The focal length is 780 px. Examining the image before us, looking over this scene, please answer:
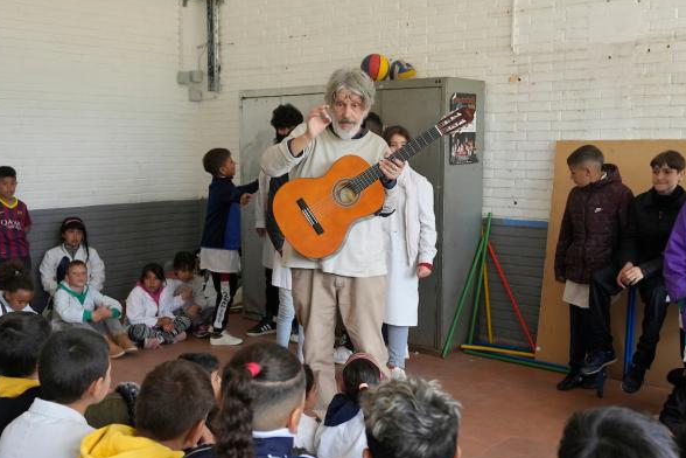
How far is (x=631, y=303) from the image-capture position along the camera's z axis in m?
4.71

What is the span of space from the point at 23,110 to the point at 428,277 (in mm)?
3698

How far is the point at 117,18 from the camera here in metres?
7.17

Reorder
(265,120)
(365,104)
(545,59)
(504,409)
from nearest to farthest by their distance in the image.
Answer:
(365,104)
(504,409)
(545,59)
(265,120)

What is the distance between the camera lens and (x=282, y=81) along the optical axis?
280 inches

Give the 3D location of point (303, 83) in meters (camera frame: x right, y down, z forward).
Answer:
(-0.35, -1.28, 6.93)

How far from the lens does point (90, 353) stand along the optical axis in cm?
218

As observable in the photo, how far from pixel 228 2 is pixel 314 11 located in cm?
114

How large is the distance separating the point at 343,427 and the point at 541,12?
3883 millimetres

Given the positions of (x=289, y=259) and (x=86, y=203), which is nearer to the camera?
(x=289, y=259)

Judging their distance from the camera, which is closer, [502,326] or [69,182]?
[502,326]

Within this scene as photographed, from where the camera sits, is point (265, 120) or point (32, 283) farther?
point (265, 120)

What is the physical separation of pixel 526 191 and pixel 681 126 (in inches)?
44.3

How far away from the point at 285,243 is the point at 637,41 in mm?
2848

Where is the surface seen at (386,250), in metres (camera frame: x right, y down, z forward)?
(0.27, 0.14, 4.91)

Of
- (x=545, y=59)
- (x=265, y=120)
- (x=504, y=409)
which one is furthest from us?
(x=265, y=120)

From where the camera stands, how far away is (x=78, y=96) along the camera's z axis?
6931mm

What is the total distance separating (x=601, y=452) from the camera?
1.31 m

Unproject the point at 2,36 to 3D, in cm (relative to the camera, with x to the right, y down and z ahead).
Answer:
(-278, -157, 641)

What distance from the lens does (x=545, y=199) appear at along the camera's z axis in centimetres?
556

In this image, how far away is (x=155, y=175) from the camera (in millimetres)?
7593

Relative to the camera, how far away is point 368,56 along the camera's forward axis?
603 cm

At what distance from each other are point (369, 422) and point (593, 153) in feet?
11.8
